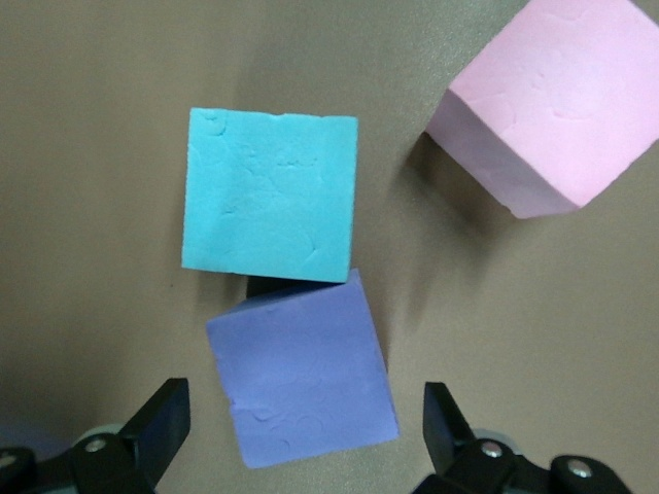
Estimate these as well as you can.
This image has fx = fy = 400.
**Question:** Alignment to the light blue block seen at (270,196), two components please: lateral and vertical. Roughly is fine. Reply in plain English.
**Answer:** That's 0.01 m left and 0.08 m up.

**Question:** What's the offset between my fingertips and the purple block seen at (304,376), per axis of my own frame? Roughly is fine. Reply in plain English.
**Answer:** Move 0.00 m left, 0.02 m up and 0.02 m back.

